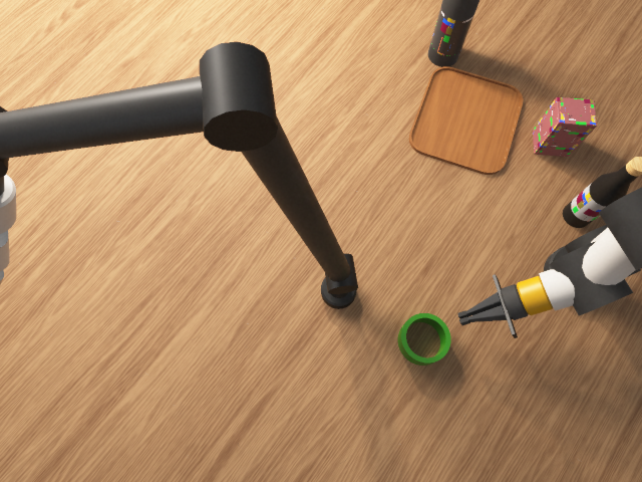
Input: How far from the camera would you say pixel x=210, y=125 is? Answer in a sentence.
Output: In camera coordinates, pixel x=210, y=125 has a depth of 35.3 cm.
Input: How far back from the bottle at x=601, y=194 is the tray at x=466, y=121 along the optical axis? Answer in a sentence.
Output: The offset in depth of the tray at x=466, y=121 relative to the bottle at x=601, y=194 is 21.8 cm.
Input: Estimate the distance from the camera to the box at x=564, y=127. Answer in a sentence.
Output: The box at x=564, y=127 has a depth from the camera of 101.5 cm.
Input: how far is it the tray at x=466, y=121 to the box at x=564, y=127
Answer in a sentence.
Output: The straight-line distance between the tray at x=466, y=121 and the box at x=564, y=127 is 21.6 cm.
